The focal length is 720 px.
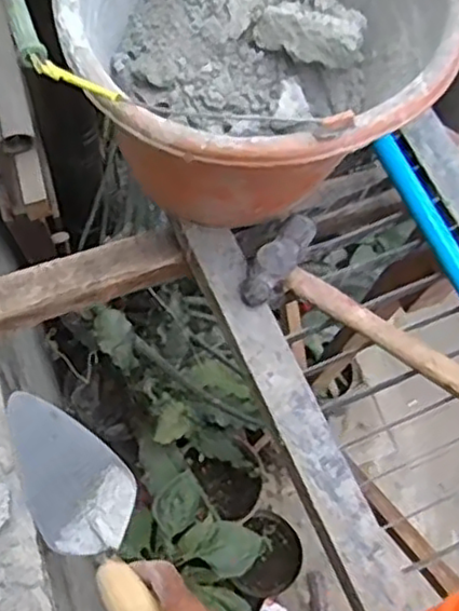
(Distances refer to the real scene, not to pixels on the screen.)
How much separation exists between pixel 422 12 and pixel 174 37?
0.615 feet

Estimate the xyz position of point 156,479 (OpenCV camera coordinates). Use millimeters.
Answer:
(-185, 433, 1785)

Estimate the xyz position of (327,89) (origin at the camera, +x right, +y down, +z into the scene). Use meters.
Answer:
(0.080, -0.181, 0.613)

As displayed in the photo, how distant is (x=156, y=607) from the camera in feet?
1.702

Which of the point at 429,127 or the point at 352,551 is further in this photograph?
the point at 429,127

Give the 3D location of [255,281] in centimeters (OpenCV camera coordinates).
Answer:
(2.0, -2.0, 59.7)

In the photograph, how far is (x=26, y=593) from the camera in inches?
23.92

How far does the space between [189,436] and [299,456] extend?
133.3 cm

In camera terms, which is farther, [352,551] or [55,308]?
[55,308]

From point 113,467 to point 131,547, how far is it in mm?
884

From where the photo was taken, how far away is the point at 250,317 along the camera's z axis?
606mm

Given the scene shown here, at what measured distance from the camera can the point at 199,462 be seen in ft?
6.601

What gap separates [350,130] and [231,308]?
0.201 meters

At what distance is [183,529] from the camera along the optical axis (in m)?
1.436

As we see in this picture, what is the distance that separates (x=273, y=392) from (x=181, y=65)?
272mm

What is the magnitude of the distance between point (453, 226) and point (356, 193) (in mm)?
93

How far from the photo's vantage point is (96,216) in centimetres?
210.5

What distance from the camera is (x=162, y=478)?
5.879ft

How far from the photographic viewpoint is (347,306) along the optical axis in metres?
0.600

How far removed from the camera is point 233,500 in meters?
2.008
